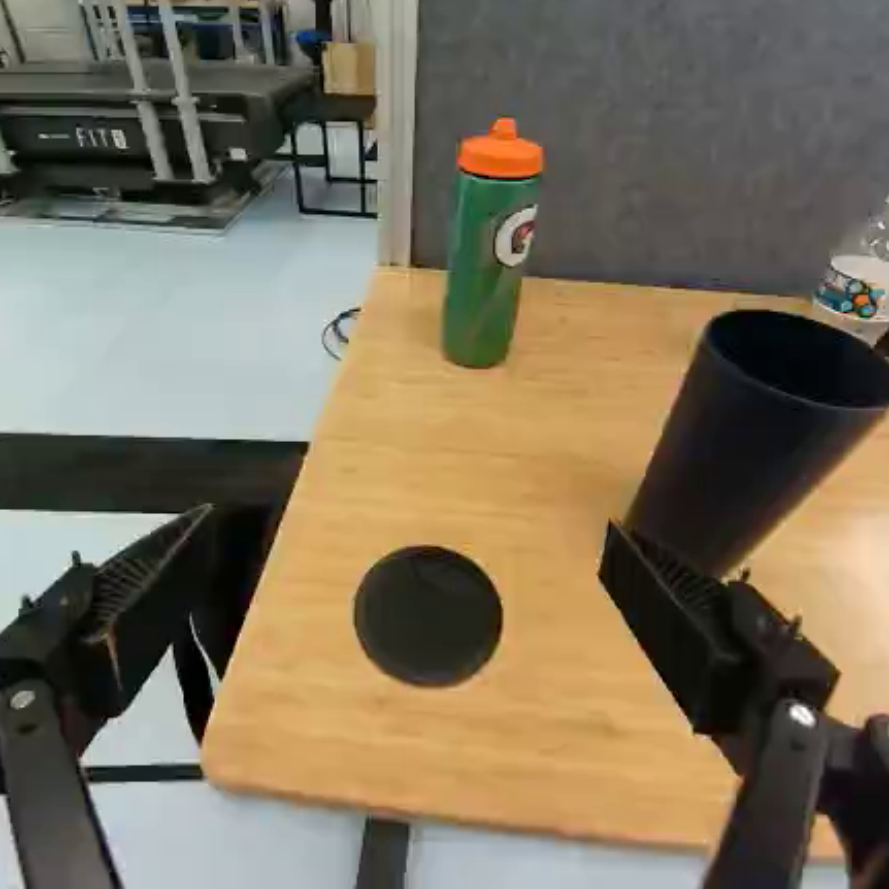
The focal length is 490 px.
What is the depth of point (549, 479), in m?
0.412
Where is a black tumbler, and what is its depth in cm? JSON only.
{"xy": [712, 467], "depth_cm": 26.6}
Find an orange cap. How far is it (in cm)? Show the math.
Location: (498, 155)
Edges: (461, 148), (541, 148)
Size in pixels = 541 − 461 = 80 px
Actual size ≈ 6.5 cm
Distance from the camera = focal length × actual size / size in pixels = 490 × 6.5 / 80 = 39.8 cm
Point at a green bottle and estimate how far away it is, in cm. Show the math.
Location: (494, 227)
Edges: (479, 365), (504, 119)
Size in pixels = √((504 − 479)² + (365 − 119)²) = 247 px
Actual size ≈ 22.1 cm
Distance from the camera = focal length × actual size / size in pixels = 490 × 22.1 / 247 = 43.8 cm
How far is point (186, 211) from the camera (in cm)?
283.8
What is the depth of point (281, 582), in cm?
34.3
